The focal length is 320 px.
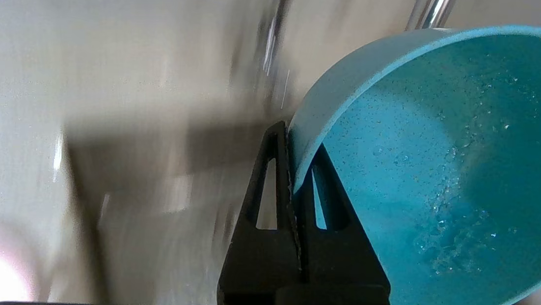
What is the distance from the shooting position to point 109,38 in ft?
1.270

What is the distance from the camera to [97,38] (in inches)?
15.16

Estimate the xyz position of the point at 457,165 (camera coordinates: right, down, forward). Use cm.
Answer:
(9.6, 0.6, 16.7)

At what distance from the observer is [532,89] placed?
0.131 meters

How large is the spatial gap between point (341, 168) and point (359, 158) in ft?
0.034

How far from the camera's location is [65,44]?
1.247 ft

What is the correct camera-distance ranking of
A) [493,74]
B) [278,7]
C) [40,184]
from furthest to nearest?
[278,7] > [40,184] > [493,74]

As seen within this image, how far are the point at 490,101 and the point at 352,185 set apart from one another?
0.239 ft

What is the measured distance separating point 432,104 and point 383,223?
6.6 centimetres

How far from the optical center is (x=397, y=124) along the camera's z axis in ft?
0.532

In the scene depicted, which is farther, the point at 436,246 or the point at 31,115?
the point at 31,115

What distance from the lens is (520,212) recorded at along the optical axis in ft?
0.487

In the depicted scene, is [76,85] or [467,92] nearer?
[467,92]

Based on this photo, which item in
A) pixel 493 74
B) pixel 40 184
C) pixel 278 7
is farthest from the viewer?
pixel 278 7

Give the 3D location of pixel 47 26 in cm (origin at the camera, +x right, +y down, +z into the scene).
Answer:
(-27.0, -15.3, 37.0)

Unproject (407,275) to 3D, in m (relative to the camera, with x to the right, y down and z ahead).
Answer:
(0.067, 0.060, 0.159)

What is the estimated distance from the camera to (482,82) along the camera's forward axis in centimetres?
14.1

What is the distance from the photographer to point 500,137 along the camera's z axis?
15.2 centimetres

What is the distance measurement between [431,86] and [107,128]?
1.244 ft

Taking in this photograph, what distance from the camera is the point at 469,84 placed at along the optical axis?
0.474ft

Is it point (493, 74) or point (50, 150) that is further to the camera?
point (50, 150)

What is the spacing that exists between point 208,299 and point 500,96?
48.2 cm

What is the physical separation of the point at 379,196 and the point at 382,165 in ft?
0.057
